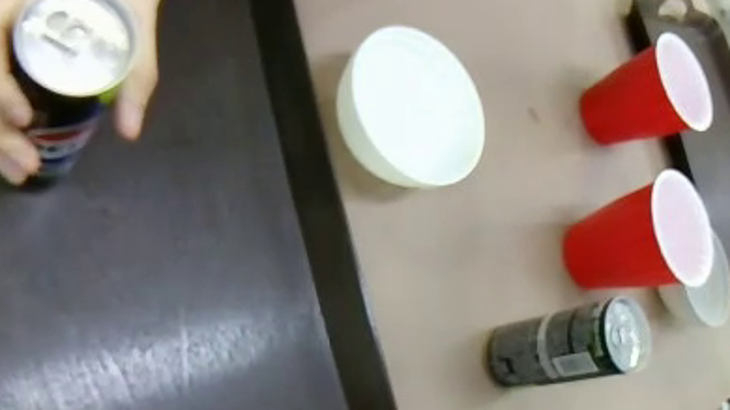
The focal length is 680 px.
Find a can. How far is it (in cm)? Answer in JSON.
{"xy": [601, 337], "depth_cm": 42.2}
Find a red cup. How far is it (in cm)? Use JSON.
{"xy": [659, 94], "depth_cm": 59.2}
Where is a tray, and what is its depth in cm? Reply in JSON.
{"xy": [126, 356], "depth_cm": 31.8}
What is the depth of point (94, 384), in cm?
30.3
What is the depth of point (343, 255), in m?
0.403
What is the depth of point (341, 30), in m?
0.465
